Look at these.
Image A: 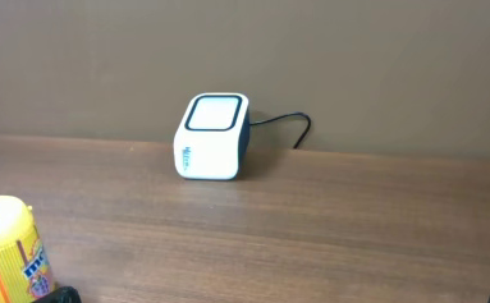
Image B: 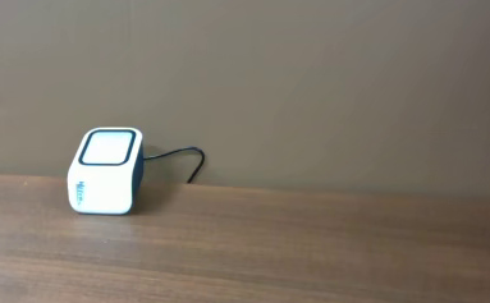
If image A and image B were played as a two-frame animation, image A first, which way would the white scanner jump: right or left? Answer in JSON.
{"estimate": "left"}
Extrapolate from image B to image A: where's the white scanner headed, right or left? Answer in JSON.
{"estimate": "right"}
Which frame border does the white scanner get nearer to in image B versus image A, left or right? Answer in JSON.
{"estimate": "left"}
